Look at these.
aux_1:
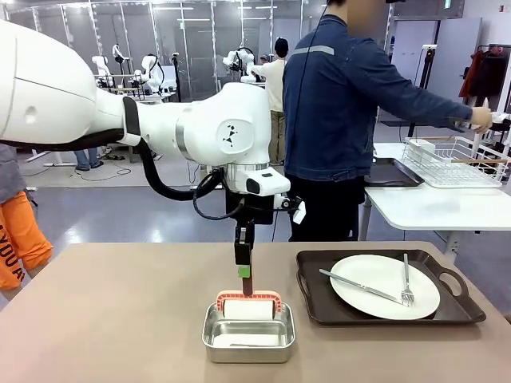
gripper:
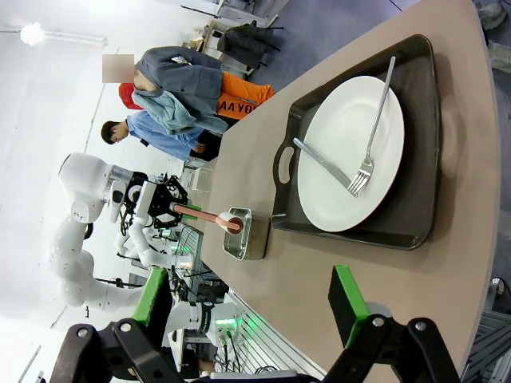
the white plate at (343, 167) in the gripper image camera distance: 458 mm
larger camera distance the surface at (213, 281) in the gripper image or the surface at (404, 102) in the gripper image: the surface at (213, 281) in the gripper image
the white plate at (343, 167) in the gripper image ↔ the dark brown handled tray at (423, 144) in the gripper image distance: 155 mm
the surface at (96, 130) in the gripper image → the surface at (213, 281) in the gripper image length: 3359 mm
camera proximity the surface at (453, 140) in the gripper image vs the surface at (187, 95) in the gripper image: the surface at (453, 140) in the gripper image
